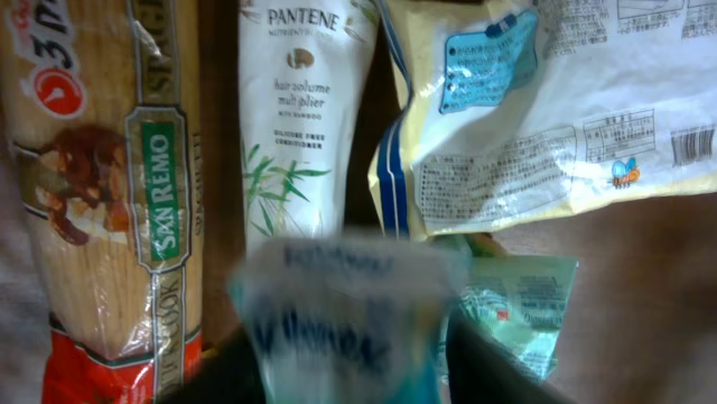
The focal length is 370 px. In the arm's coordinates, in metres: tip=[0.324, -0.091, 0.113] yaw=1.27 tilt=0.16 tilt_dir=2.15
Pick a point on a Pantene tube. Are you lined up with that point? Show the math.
Pantene tube: pixel (307, 39)
Going straight down, the gripper lands at: (355, 331)
Gap right in the image ≈ -0.013 m
Gap up in the image ≈ 0.078 m
Image right, in the arm's axes = (cos(yaw), sin(yaw)) = (cos(1.27), sin(1.27)) = (0.296, 0.955)
Image up, in the arm's axes = (-sin(yaw), cos(yaw)) = (-0.955, 0.296)
Move = gap right × image right + gap up × image up = -0.013 × (0.296, 0.955) + 0.078 × (-0.955, 0.296) = (-0.078, 0.011) m
New position = tip + move = (0.324, -0.091) + (-0.078, 0.011) = (0.246, -0.080) m
Distance to move = √((-0.078)² + 0.011²) = 0.079 m
Lined up (within 0.02 m)? 0.079 ≥ 0.02, so no
